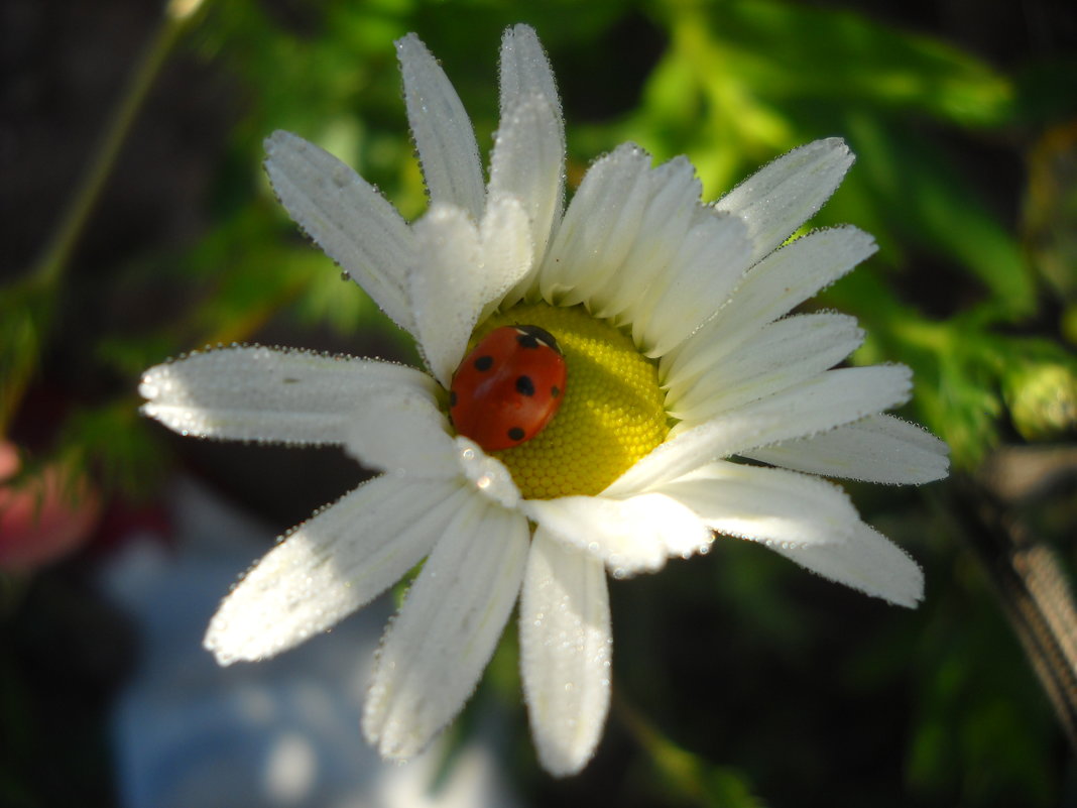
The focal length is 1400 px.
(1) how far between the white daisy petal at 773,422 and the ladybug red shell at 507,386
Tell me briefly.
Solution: Best guess: 1.3 cm.
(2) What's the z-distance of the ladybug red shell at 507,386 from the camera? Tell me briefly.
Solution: Its depth is about 6.9 cm.
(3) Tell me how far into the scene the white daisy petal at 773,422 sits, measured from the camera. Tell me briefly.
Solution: It's roughly 6.7 cm from the lens.
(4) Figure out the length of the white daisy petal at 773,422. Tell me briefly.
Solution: Estimated 1.6 cm.
